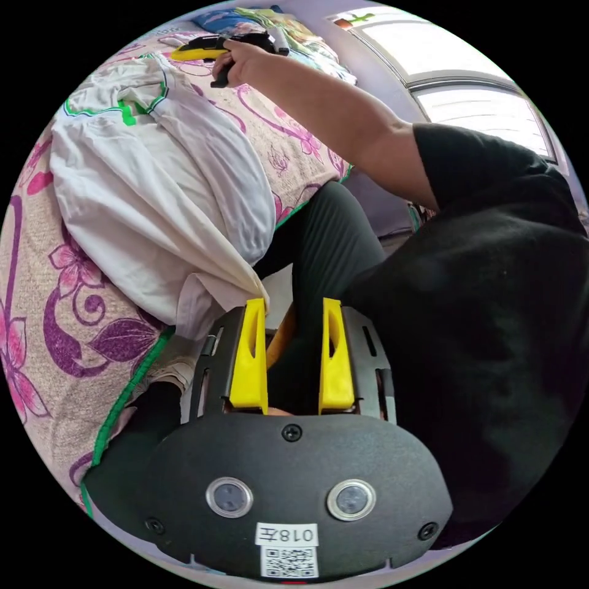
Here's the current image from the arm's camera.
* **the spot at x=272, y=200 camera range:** 14.6 in
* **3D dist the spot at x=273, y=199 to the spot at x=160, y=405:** 25.4 in
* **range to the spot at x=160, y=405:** 13.6 in
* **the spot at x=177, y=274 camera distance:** 8.6 in
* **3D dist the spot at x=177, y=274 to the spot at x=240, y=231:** 5.8 in
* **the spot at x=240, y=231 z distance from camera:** 12.2 in
